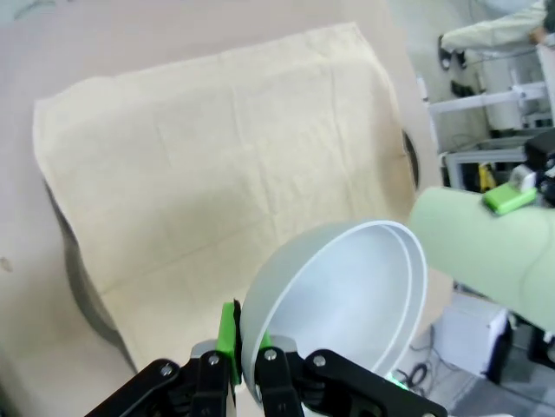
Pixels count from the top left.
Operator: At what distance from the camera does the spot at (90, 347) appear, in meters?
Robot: approx. 0.263 meters
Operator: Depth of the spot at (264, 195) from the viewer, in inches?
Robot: approx. 12.8 inches
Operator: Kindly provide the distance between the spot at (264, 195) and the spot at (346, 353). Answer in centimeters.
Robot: approx. 19.3 centimeters
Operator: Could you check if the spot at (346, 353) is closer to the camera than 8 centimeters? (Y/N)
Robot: N
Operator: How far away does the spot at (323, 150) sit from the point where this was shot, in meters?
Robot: approx. 0.350 meters
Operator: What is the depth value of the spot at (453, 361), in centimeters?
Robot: approx. 179.7 centimeters
